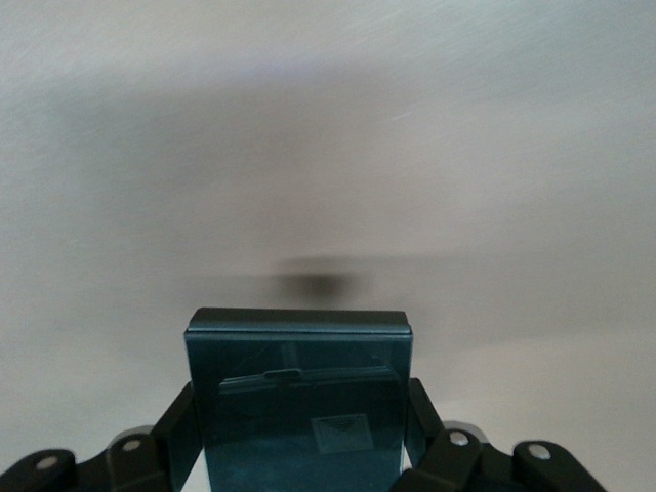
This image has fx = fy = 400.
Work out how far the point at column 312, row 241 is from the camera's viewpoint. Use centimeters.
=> 17.0 cm
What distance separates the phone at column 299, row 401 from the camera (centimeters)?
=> 13.3 cm
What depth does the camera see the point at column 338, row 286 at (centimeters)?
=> 17.9 cm
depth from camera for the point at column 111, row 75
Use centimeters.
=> 14.2 cm
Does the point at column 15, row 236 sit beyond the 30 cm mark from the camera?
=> no
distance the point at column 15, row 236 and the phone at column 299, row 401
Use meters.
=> 0.142 m
